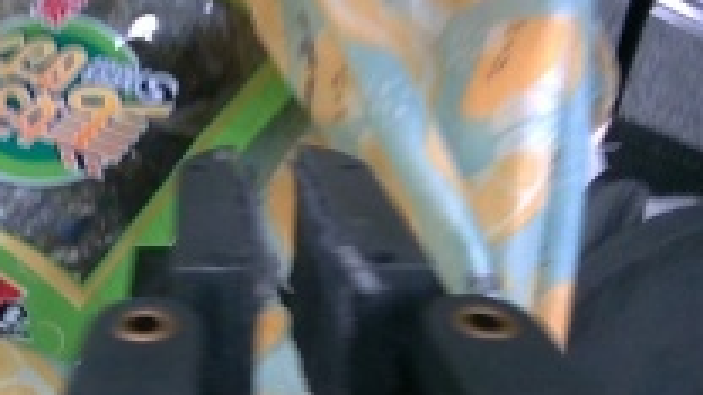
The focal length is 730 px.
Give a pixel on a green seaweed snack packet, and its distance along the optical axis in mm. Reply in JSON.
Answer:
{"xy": [35, 113], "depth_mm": 165}

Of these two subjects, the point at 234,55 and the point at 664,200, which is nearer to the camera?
the point at 234,55

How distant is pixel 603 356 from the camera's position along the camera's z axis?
28.1cm

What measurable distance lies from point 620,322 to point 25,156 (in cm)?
22.0

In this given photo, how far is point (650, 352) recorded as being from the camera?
283mm

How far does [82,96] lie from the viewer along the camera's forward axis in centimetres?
17.0

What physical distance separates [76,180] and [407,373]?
0.370 ft

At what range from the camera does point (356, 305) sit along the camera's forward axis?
0.242 ft

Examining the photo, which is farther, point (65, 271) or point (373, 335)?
point (65, 271)

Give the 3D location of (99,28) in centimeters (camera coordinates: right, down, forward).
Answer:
(-6.5, -4.4, 17.9)

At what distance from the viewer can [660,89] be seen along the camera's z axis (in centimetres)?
133.5

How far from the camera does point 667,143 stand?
45.1cm

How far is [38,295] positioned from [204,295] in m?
0.088

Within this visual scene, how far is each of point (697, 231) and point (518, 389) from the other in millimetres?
283

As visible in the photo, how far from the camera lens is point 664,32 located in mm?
1398

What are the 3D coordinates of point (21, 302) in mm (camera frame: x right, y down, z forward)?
(-68, 22, 143)

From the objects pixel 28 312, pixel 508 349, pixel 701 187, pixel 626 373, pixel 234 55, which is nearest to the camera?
pixel 508 349

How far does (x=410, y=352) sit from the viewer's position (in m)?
0.072
